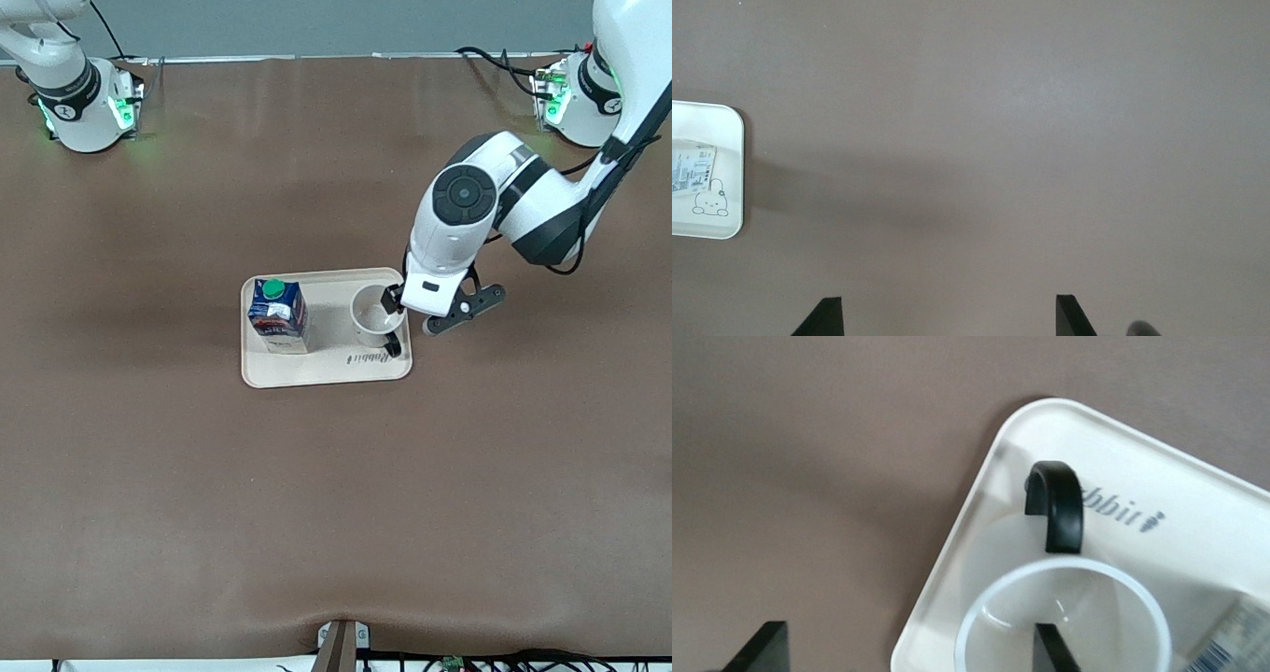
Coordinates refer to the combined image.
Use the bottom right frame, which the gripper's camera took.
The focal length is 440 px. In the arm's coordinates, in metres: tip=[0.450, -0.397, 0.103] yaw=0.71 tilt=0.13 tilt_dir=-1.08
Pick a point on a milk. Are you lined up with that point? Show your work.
Milk: pixel (1238, 653)
Going straight down, the gripper lands at: (927, 544)
Error right in the picture: about 0.182 m
Error up in the picture: about -0.058 m
Picture right, in the arm's axes = (cos(yaw), sin(yaw)) = (cos(0.71), sin(0.71)) = (0.758, 0.652)
Picture up, in the arm's axes = (-sin(yaw), cos(yaw)) = (-0.652, 0.758)
Move = error right * picture right + error up * picture up = 0.182 * (0.758, 0.652) + (-0.058) * (-0.652, 0.758) = (0.176, 0.075) m
New position = tip + move = (0.450, -0.397) + (0.176, 0.075) = (0.626, -0.322) m
Distance to move = sqrt(0.176^2 + 0.075^2) = 0.191 m
Lined up (within 0.02 m)? 0.191 >= 0.02, so no
